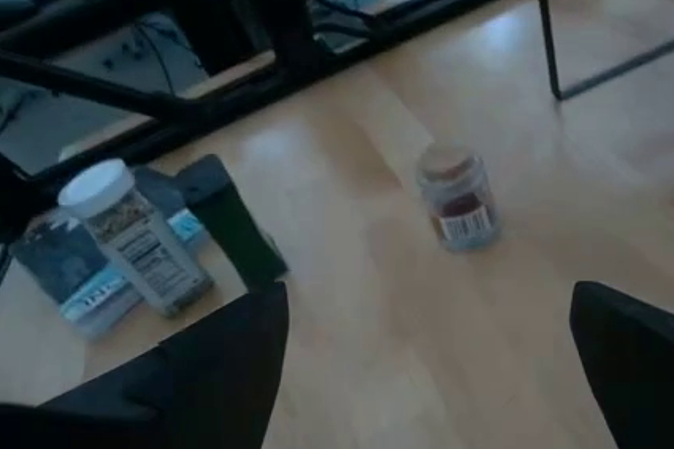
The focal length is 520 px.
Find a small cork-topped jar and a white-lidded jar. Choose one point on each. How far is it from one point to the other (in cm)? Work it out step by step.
Small cork-topped jar: pixel (451, 168), depth ~ 28.9 cm
White-lidded jar: pixel (102, 200), depth ~ 30.9 cm
Difference in the image plane ~ 20.8 cm
Depth difference = 30.9 - 28.9 = 2.0 cm
Distance = sqrt(difference in the image plane**2 + depth difference**2) = sqrt(20.8**2 + 2.0**2) = 20.9 cm
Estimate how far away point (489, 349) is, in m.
0.262
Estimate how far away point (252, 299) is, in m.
0.093
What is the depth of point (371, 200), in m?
0.391
